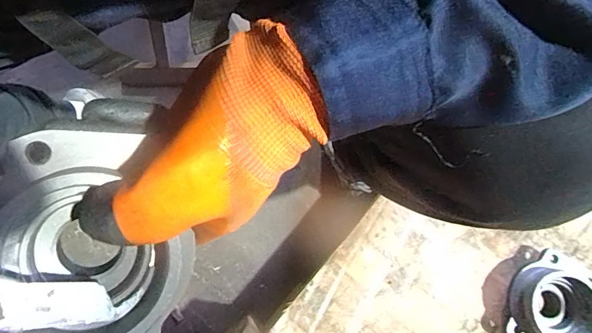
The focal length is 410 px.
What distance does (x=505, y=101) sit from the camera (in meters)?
0.174

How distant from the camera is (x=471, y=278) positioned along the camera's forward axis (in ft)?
1.733

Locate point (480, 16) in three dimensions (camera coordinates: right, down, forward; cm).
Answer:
(6.8, -5.6, 15.5)

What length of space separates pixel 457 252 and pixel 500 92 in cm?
40.1

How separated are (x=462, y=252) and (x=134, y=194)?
471 mm

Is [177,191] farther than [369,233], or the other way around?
[369,233]

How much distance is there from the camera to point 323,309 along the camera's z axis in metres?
0.515

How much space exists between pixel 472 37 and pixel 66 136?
7.27 inches

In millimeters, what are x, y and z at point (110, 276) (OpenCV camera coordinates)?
(-98, 58, 211)

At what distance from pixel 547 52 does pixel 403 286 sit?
0.411 meters

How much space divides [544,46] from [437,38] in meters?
0.043

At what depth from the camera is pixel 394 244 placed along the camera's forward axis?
1.748 feet

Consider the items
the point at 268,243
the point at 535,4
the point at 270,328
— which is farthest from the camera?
the point at 268,243

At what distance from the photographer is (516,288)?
1.651 ft

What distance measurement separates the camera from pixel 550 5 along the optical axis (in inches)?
5.91

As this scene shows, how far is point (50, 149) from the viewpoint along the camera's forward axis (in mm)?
189

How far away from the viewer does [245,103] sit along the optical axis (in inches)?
6.28

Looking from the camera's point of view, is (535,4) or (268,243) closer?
(535,4)

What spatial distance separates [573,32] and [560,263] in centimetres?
44.2

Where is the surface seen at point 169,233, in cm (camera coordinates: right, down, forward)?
(-5.4, 2.8, 17.0)

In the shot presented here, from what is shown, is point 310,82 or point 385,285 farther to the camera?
point 385,285

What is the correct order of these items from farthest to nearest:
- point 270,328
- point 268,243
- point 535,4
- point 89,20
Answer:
point 268,243 → point 270,328 → point 89,20 → point 535,4

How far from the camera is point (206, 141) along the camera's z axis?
15.6cm
